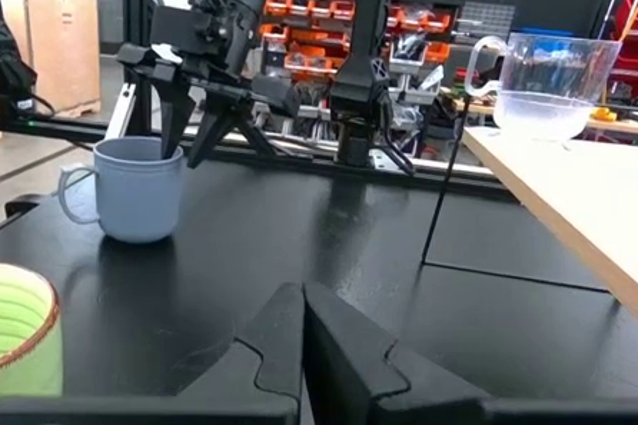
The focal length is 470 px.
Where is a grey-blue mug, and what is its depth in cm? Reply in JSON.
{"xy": [139, 178], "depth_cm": 42.2}
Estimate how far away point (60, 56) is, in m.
3.549
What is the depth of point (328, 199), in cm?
62.8
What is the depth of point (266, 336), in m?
0.076
